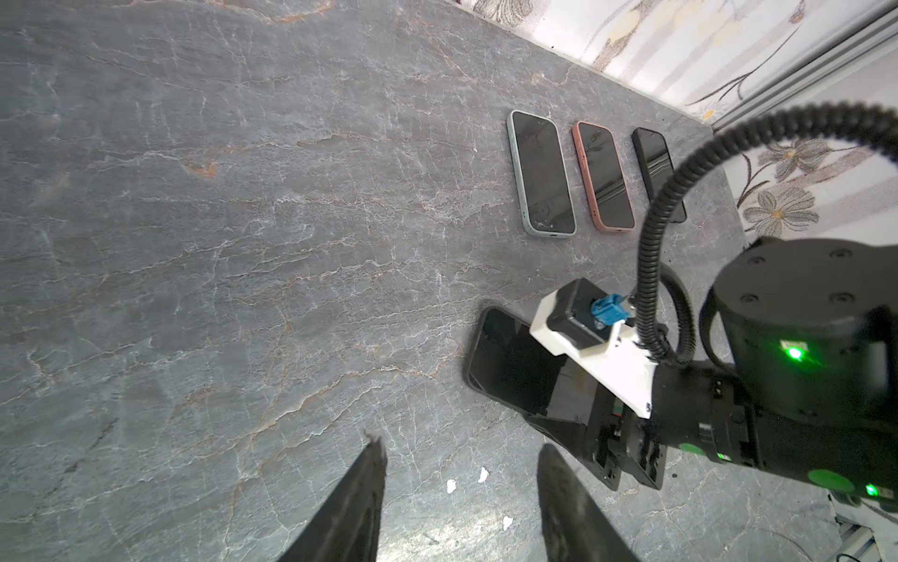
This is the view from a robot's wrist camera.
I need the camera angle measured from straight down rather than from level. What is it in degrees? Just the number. 29
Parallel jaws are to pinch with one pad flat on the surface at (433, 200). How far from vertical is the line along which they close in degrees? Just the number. 0
